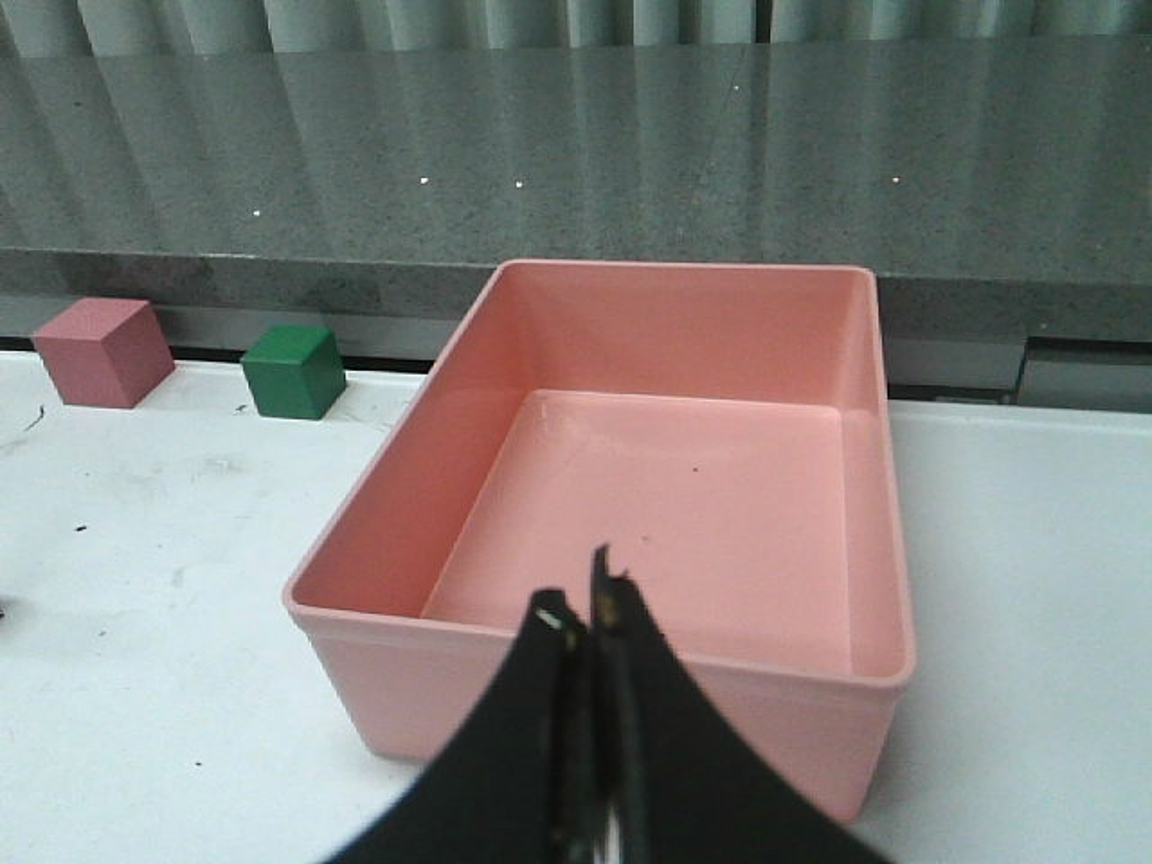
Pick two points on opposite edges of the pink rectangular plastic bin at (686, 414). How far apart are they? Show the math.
Physical size ≈ 23.5 cm
Opposite edges: (364, 475), (901, 551)
Size in pixels = √((901 - 364)² + (551 - 475)²) = 542 px
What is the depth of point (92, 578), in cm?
52.0
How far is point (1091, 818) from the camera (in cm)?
35.7
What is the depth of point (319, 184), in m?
0.767
